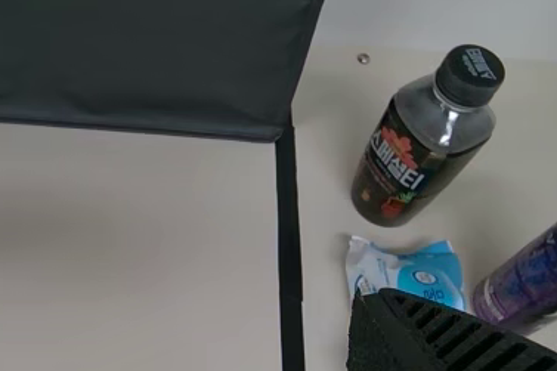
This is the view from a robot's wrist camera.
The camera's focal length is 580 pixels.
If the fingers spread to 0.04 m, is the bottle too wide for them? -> Yes.
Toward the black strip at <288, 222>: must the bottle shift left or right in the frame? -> left
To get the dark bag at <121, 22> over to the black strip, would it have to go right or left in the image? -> right
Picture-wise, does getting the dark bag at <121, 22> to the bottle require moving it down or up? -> down
